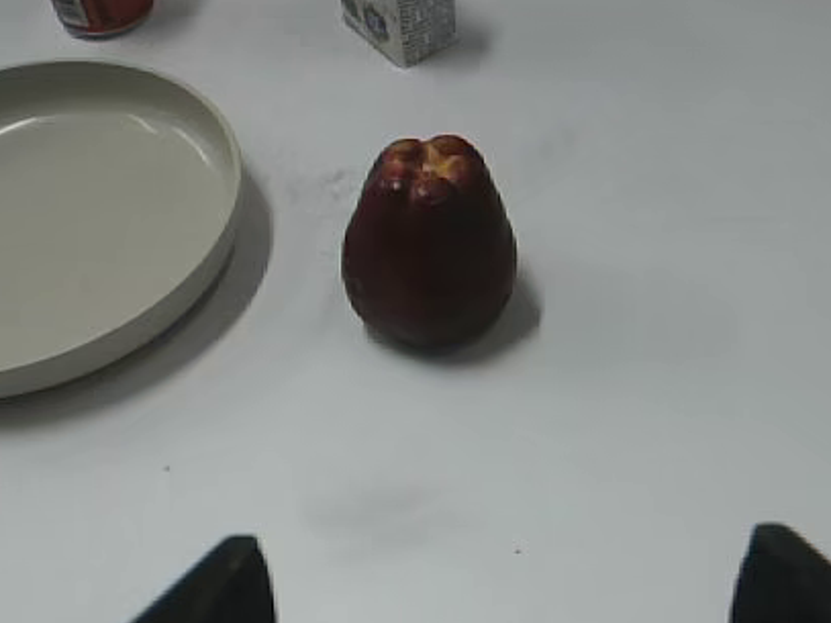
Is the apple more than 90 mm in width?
no
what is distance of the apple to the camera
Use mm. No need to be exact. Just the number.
374
